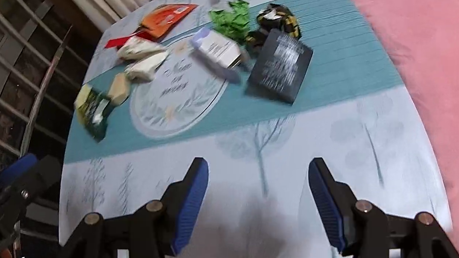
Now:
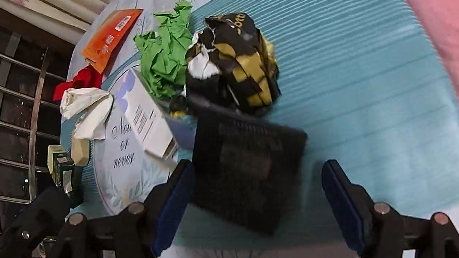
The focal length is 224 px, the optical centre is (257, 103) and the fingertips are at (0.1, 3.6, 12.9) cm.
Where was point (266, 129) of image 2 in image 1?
[297, 43]
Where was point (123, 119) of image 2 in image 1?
[179, 63]
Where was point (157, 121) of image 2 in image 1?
[231, 47]
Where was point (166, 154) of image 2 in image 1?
[232, 65]
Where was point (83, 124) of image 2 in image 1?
[140, 64]
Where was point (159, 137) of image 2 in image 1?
[231, 54]
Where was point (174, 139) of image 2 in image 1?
[242, 55]
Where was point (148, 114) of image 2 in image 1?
[222, 45]
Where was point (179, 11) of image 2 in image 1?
[242, 3]
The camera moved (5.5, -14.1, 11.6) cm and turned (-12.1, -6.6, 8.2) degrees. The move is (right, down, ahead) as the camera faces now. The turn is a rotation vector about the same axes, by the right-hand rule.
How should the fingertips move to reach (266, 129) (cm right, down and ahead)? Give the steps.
Match in image 1: (297, 43)
Lens distortion: small
With the camera's turn undone = (297, 43) rotated by (12.1, 6.6, -8.2) degrees = (315, -22)
Shift in y = -22 - 129 = -151 px
Pixels from centre = -22 - 103 = -125 px
Depth = (focal length * move down - pixels from centre * move ahead) / shift = (224 * (-14.1) - (-125) * 11.6) / (-151) = (-3158.4 - (-1450)) / (-151) = -1708.4 / (-151) = 11.3 cm
Right of the camera = (x - centre x) * depth / focal length = (266 - 257) * 11.3 / 224 = 0.5 cm
Down from the camera = (y - centre y) * depth / focal length = (129 - 103) * 11.3 / 224 = 1.3 cm
Offset = (right, down, depth) - fingertips = (0.5, 1.3, 11.3) - (0.1, 3.6, 12.9) = (0.4, -2.3, -1.6) cm
Between the fingers? no
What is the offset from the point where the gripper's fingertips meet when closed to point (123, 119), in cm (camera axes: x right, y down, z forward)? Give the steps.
Match in image 1: (179, 63)
Lens distortion: large, but it mostly cancels out here
With the camera's turn undone = (179, 63) rotated by (12.1, 6.6, -8.2) degrees = (195, 24)
Shift in y = 24 - 119 = -95 px
Pixels from centre = 24 - 103 = -79 px
Depth = (focal length * move down - pixels from centre * move ahead) / shift = (224 * (-14.1) - (-79) * 11.6) / (-95) = (-3158.4 - (-916.4)) / (-95) = -2242 / (-95) = 23.6 cm
Right of the camera ~ -16.2 cm
Down from the camera ~ 2.0 cm
Offset = (right, down, depth) - fingertips = (-16.2, 2.0, 23.6) - (0.1, 3.6, 12.9) = (-16.3, -1.6, 10.7) cm
Between the fingers? no
